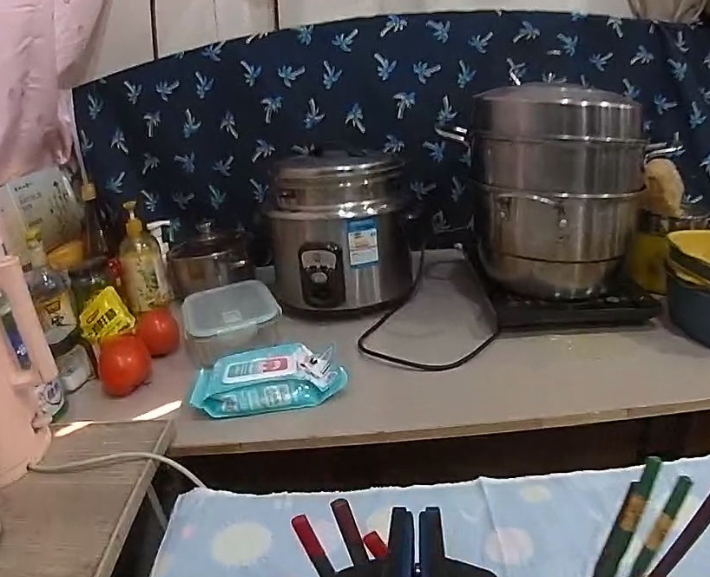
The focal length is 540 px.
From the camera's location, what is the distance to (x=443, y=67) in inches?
39.53

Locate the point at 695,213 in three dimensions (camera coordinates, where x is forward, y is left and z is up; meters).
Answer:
(0.891, -0.654, 0.176)

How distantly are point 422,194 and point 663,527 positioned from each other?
3.212 ft

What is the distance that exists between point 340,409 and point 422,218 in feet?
2.03

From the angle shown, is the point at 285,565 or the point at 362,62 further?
the point at 362,62

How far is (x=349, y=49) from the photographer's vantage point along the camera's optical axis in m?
1.00

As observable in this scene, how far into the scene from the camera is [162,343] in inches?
32.85

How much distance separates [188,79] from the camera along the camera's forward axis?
1.03 meters

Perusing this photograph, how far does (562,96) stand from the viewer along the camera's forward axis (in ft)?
2.24

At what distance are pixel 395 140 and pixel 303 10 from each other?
1.237ft

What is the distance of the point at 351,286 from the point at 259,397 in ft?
0.91

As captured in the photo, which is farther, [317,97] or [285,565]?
[317,97]

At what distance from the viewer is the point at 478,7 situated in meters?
1.06

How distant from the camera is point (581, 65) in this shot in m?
0.98

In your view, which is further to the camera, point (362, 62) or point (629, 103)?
point (362, 62)

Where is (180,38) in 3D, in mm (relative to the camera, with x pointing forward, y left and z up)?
(1097, 410, 588)

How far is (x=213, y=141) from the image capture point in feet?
3.59
